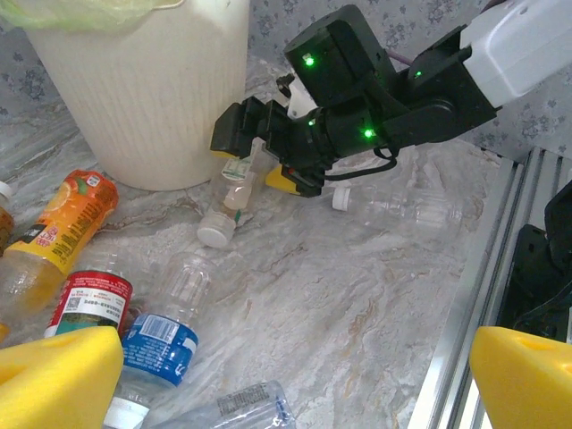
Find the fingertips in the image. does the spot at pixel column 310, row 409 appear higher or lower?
lower
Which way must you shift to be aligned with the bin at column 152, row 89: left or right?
left
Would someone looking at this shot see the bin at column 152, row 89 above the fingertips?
yes
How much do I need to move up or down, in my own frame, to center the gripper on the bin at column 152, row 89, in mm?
up by 34 millimetres
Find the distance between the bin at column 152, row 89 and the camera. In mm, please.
357 millimetres
